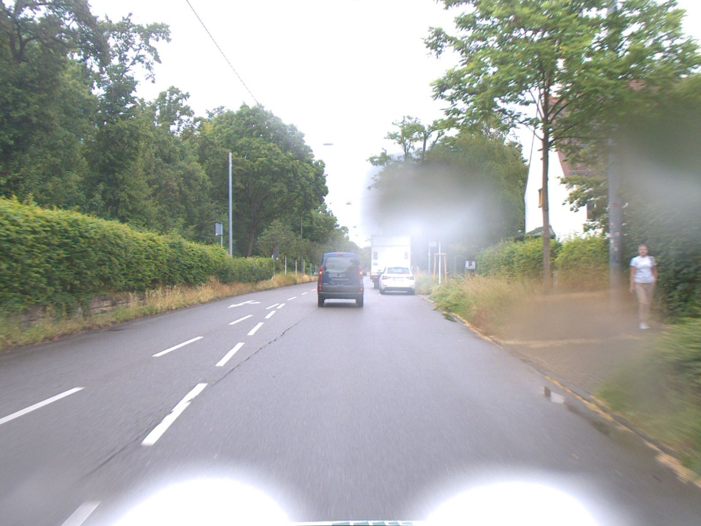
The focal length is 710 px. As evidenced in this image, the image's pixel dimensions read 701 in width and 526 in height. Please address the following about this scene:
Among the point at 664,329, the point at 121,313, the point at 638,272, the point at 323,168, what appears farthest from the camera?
the point at 323,168

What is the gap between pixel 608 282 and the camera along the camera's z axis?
65.7 feet

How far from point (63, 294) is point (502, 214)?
47547 millimetres

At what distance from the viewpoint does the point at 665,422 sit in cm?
629

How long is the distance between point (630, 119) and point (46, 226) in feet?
38.5

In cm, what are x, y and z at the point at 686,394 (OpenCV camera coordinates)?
(303, 113, 637)

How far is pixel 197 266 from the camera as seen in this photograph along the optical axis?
29164mm

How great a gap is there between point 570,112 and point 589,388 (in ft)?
22.8

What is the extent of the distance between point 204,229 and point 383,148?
819 inches

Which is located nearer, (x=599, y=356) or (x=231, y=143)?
(x=599, y=356)

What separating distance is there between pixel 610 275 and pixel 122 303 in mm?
13855

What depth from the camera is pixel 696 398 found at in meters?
6.18

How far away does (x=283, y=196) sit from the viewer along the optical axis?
73.5 meters

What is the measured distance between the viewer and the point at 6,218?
1304cm

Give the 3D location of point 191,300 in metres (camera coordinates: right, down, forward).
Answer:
(-6.01, 1.33, 26.73)

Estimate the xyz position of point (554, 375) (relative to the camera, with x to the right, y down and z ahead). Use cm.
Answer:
(278, 147, 966)

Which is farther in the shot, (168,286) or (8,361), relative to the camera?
(168,286)

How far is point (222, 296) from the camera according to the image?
104ft

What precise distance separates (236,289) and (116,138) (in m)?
10.6

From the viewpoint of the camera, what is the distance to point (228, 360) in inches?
428

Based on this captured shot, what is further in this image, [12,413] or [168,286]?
[168,286]

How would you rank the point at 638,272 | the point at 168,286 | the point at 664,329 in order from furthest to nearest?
the point at 168,286 > the point at 638,272 > the point at 664,329

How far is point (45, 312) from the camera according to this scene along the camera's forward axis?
1538 centimetres
